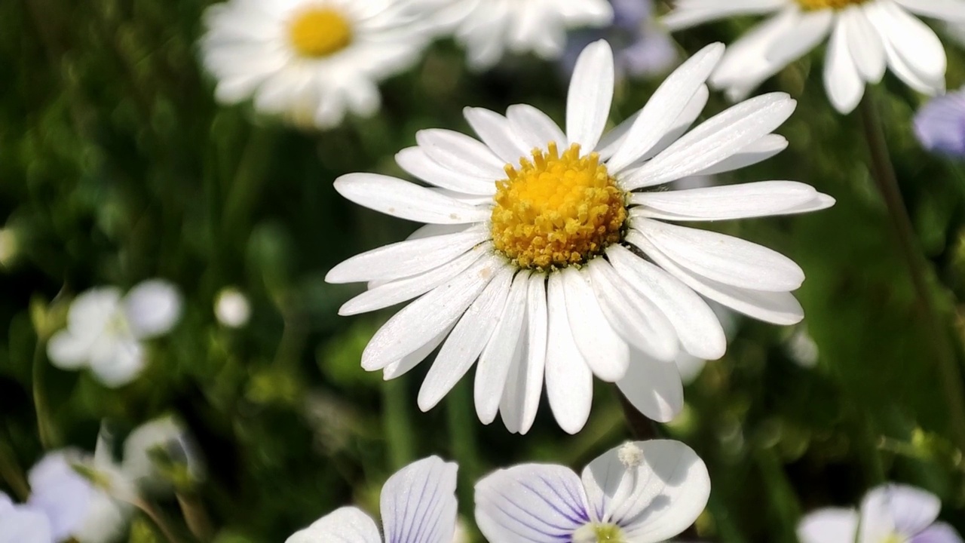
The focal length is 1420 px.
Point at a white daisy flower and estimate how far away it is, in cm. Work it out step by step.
Pixel: (573, 246)
Endpoints: (341, 312), (813, 188)
Apparent span = sqrt((813 - 341)^2 + (312 - 188)^2) = 488 px
Physical span: about 2.4 cm
Distance from the camera = focal length * physical span / apparent span = 1420 * 2.4 / 488 = 7.0 cm
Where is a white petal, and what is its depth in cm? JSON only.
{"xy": [724, 200], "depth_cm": 6.8}
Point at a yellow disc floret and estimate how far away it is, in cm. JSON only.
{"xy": [557, 210], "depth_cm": 7.2}
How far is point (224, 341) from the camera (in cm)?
10.1
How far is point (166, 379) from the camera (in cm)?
10.1
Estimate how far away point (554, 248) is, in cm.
7.1
